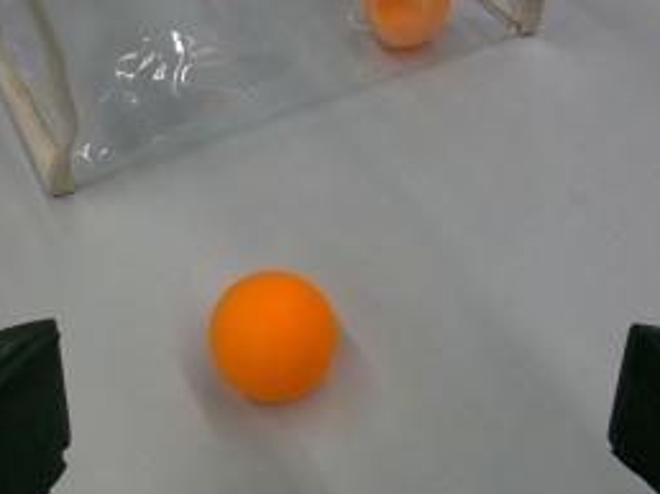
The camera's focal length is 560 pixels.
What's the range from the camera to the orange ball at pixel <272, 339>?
15.6 cm
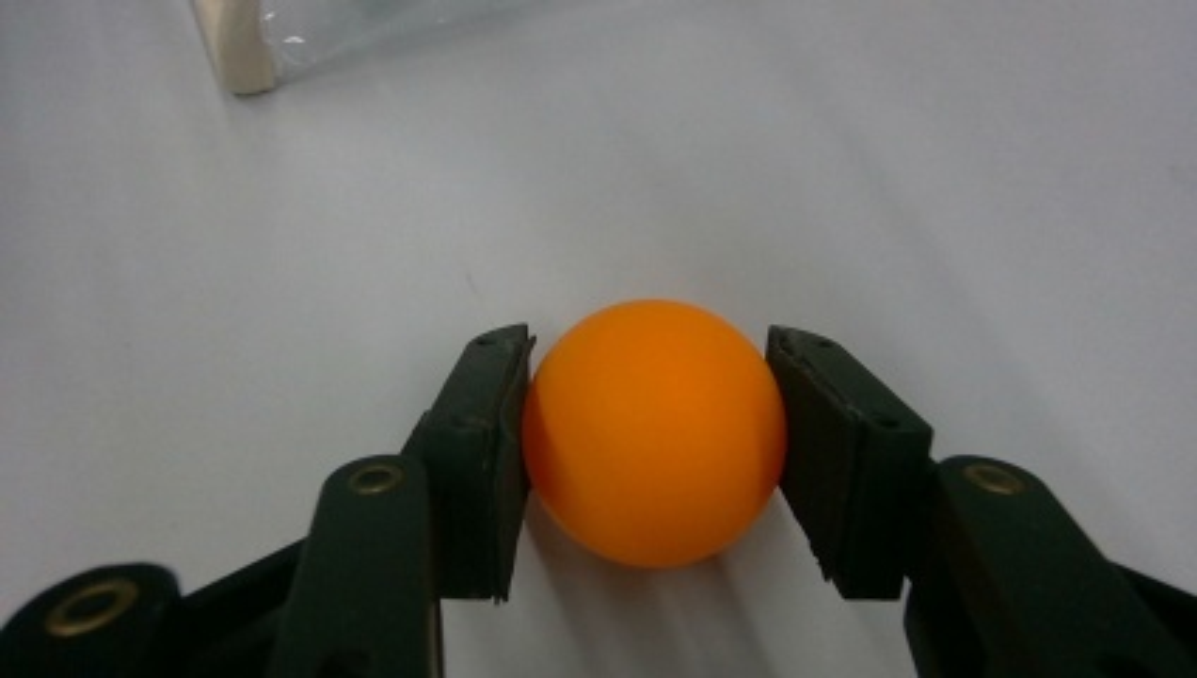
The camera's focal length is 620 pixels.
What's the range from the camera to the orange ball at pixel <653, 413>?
6.7 cm
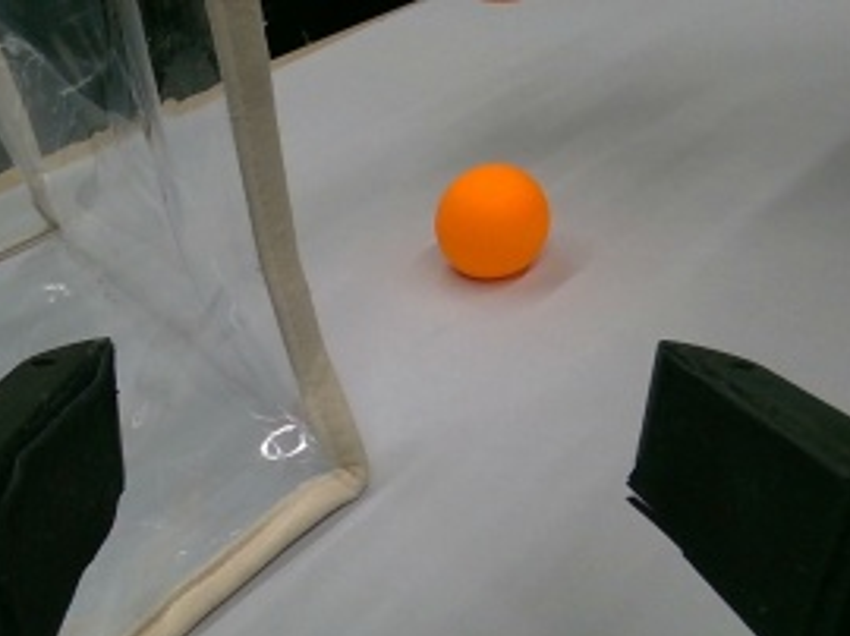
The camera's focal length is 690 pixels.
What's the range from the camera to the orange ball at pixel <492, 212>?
23.3 cm
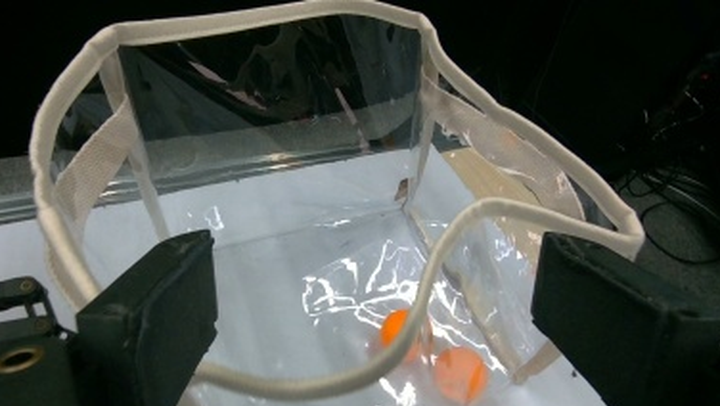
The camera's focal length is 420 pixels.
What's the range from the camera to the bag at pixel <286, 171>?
45.6 cm
